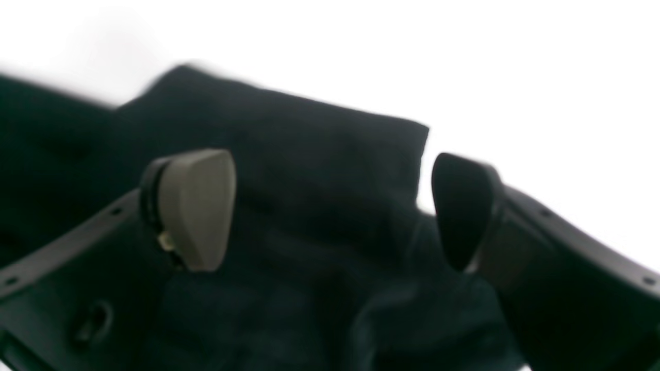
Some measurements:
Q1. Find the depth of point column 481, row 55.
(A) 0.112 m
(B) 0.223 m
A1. (B)

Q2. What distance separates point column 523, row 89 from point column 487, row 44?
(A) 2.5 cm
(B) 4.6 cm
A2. (B)

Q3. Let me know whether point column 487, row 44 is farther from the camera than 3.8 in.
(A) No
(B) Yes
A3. (B)

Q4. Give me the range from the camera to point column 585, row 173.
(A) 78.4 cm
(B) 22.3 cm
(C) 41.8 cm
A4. (B)

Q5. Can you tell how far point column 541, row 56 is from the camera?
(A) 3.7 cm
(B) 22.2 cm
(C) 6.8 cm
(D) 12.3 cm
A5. (B)

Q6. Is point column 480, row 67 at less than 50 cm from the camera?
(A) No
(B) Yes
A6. (B)

